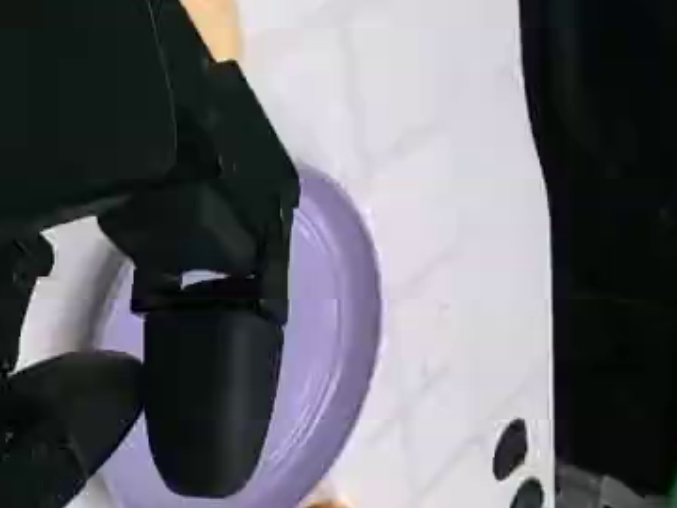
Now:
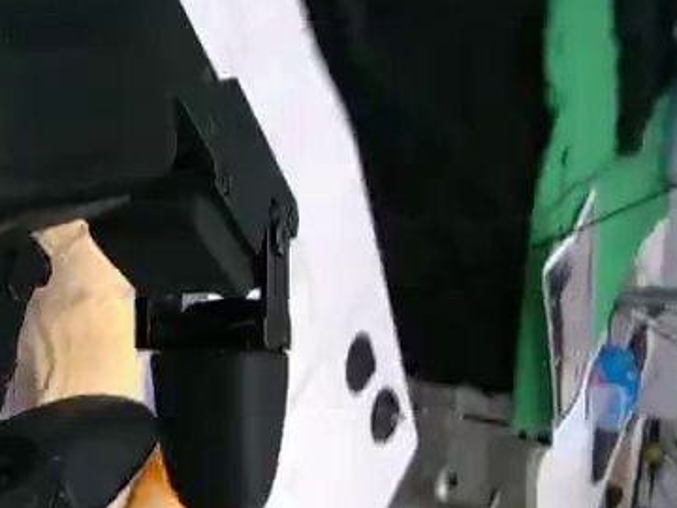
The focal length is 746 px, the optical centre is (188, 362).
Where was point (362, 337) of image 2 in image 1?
[517, 423]
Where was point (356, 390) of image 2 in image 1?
[501, 476]
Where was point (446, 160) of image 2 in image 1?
[642, 238]
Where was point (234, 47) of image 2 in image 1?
[443, 113]
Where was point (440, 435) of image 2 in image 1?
[565, 504]
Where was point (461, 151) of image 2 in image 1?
[662, 231]
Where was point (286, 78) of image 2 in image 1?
[491, 146]
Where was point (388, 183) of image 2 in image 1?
[569, 251]
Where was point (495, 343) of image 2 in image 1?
[659, 441]
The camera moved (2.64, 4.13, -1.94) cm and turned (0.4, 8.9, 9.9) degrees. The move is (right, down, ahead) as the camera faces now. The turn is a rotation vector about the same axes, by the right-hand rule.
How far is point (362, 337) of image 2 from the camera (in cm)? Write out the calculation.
Same point in image 1: (517, 423)
Lens distortion: small
With the camera's turn undone = (517, 423) rotated by (-0.4, -8.9, -9.9) degrees = (393, 380)
Parallax in y = 380 - 337 = 43 px
Pixels from centre = 380 - 362 = 18 px
Depth = (focal length * move down - pixels from centre * move ahead) / parallax = (746 * 4.13 - 18 * (-1.94)) / 43 = (3080.98 - (-34.92)) / 43 = 3115.9 / 43 = 72.5 cm
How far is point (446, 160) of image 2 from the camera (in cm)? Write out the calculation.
Same point in image 1: (642, 238)
Lens distortion: too large to triangulate
Depth ~ 89.1 cm
